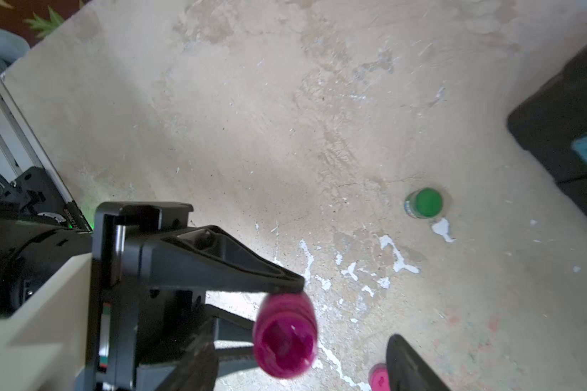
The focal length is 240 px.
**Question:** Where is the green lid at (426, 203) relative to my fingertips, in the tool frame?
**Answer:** 5.6 in right, 1.0 in down, 7.5 in forward.

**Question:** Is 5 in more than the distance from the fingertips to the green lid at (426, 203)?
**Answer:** No.

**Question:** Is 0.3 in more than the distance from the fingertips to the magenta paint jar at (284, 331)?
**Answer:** No.

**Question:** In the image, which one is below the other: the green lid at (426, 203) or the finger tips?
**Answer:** The finger tips.

